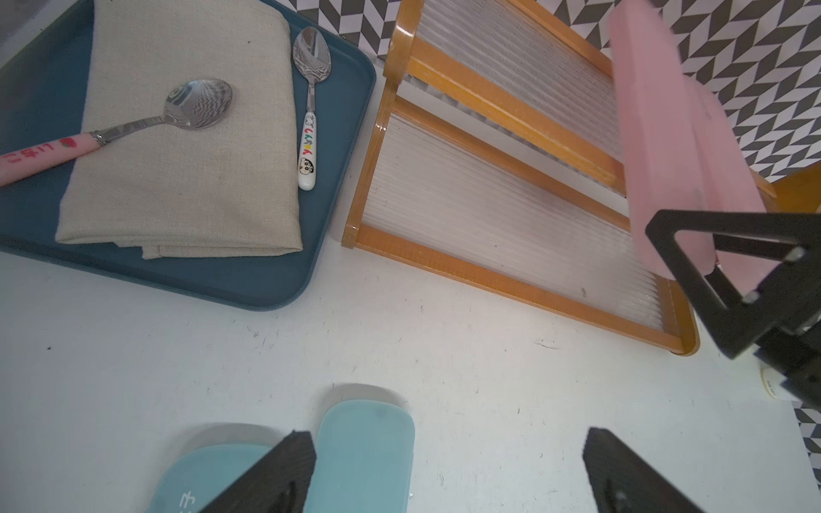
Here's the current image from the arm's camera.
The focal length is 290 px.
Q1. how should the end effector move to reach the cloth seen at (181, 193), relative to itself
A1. Left by 0.203 metres / up by 0.039 metres / forward by 0.170 metres.

